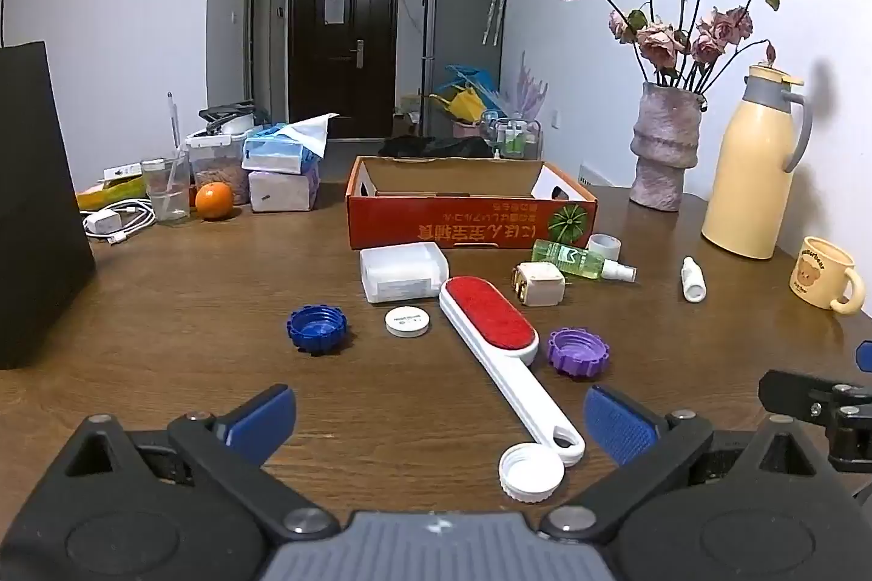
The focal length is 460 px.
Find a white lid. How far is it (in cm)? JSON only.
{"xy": [405, 322], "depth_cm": 41.3}
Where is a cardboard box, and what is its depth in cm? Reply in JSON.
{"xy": [451, 201], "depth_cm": 54.6}
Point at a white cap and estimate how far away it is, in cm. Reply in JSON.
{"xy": [529, 470], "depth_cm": 26.1}
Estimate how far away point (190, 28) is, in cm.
219.3
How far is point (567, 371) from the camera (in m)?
0.358
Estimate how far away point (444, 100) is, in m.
2.852
